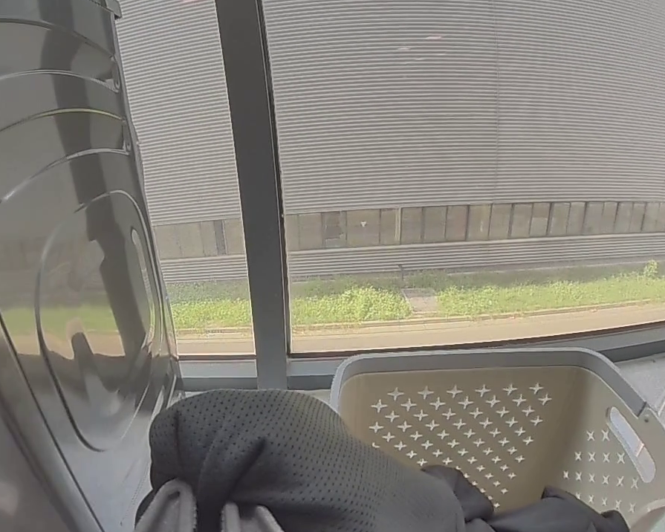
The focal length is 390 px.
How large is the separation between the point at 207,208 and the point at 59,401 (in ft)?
1.780

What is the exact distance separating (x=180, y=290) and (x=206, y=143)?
0.328 m

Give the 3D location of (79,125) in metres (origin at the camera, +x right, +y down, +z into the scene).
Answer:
(-0.247, -0.150, 0.324)

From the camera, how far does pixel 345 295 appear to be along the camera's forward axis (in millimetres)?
866

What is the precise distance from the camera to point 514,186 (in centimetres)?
80.1

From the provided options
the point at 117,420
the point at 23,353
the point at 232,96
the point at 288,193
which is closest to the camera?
the point at 23,353

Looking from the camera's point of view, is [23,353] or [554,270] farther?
[554,270]

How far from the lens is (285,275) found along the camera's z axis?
78.8cm

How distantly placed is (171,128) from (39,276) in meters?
0.521

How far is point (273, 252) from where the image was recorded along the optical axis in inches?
27.74

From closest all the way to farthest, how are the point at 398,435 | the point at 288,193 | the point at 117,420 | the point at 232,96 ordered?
1. the point at 117,420
2. the point at 398,435
3. the point at 232,96
4. the point at 288,193

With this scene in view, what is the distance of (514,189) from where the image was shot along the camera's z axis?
80.2cm

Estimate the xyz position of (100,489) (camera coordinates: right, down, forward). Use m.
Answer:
(-0.217, 0.229, 0.302)

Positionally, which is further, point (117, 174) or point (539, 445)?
point (539, 445)

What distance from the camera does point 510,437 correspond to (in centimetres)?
51.7

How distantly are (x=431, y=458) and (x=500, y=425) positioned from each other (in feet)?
0.337

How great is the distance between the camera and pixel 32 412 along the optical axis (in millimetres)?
214

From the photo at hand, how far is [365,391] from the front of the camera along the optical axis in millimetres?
475

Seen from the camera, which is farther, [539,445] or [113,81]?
[539,445]

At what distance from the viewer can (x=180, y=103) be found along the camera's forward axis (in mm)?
665

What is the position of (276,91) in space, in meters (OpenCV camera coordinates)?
(-0.091, -0.327, 0.689)

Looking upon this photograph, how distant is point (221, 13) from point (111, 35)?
227 millimetres

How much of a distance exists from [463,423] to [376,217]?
0.440 m
